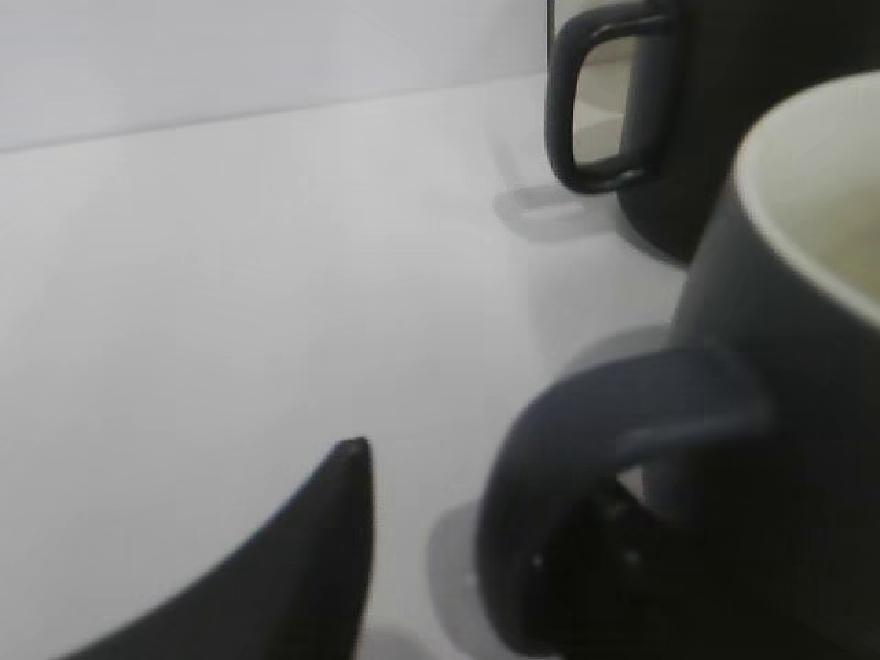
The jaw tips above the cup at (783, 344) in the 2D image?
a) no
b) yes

a) no

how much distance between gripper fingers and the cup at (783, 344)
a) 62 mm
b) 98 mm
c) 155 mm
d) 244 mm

a) 62 mm

